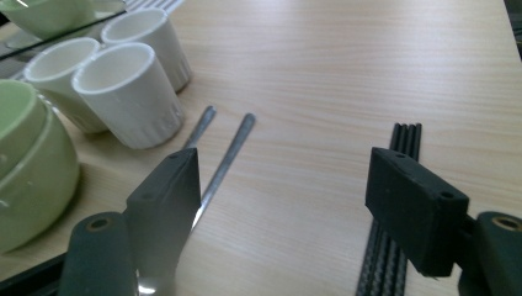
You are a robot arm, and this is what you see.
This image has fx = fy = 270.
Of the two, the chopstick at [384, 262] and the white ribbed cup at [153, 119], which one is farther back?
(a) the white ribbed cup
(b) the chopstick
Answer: a
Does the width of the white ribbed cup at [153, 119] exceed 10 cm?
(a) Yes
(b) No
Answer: b
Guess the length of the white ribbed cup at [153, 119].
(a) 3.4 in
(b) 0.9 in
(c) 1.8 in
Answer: a
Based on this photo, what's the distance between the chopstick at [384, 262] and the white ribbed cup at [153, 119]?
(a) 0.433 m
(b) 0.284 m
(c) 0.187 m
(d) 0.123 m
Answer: c
